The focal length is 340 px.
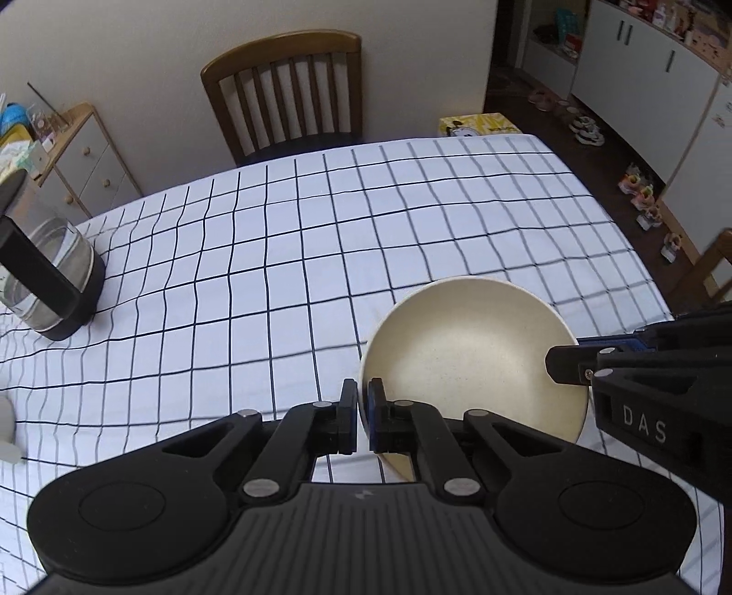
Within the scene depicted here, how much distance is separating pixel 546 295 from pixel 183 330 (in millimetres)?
364

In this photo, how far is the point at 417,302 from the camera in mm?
173

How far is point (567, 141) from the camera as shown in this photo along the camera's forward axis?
1.705 meters

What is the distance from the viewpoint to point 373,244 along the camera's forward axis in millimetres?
347

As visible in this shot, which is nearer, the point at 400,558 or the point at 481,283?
the point at 400,558

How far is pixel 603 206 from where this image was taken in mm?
1409

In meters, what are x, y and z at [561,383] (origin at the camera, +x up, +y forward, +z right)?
(-0.041, 0.152, 0.103)

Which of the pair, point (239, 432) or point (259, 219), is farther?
point (259, 219)

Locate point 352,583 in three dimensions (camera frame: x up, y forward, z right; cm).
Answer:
(-4.0, 3.7, -0.1)

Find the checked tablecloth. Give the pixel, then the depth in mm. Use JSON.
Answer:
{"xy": [320, 256], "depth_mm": 342}

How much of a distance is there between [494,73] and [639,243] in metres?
1.854

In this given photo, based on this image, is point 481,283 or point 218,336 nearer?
point 481,283

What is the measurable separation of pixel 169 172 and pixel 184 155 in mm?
95

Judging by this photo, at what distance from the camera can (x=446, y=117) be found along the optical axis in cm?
107.5

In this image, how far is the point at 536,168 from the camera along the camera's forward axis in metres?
0.407

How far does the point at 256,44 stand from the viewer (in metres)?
0.707

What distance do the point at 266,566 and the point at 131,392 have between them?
0.321 meters

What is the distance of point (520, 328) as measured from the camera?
171 mm
